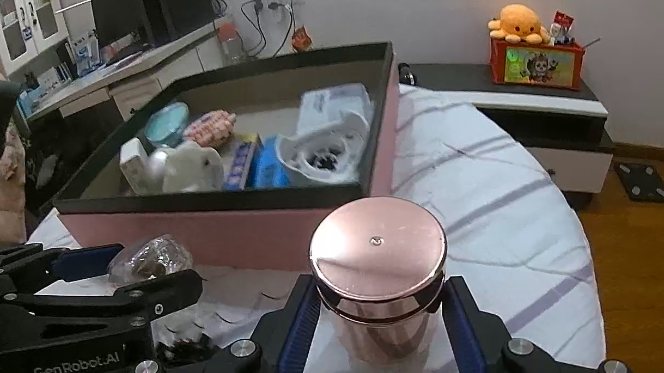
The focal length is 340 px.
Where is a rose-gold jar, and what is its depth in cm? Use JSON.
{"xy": [377, 254], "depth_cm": 10.9}
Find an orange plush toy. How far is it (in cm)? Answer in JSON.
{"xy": [516, 25], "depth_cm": 93.4}
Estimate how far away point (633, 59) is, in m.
1.043
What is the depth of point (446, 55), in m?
1.253
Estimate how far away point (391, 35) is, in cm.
123.5
